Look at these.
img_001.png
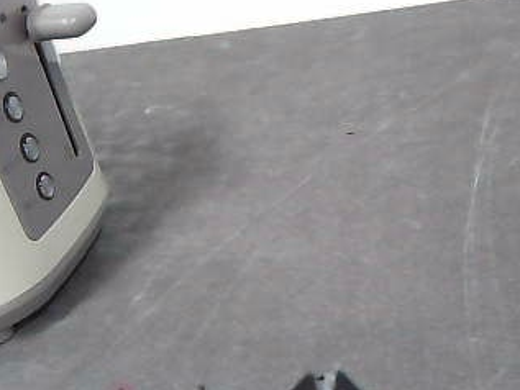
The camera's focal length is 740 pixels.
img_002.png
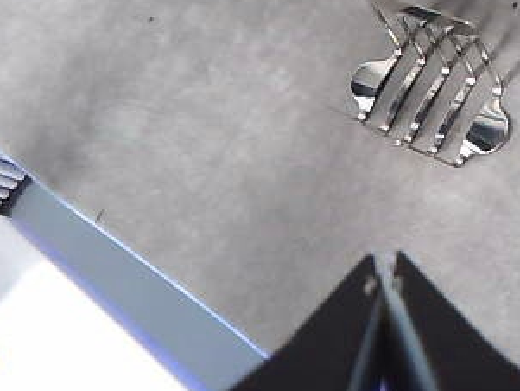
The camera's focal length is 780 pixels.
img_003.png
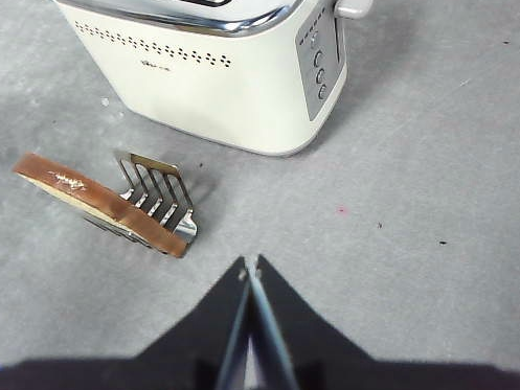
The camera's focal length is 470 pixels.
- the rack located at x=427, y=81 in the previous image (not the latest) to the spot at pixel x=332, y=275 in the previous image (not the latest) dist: 0.130 m
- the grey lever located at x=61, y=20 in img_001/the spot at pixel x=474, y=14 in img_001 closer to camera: the grey lever located at x=61, y=20 in img_001
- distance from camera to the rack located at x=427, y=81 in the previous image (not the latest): 0.463 m
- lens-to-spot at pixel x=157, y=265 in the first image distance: 0.411 m
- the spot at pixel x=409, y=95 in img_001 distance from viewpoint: 0.551 m
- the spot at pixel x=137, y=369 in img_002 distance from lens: 0.537 m
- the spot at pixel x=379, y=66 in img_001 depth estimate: 0.620 m
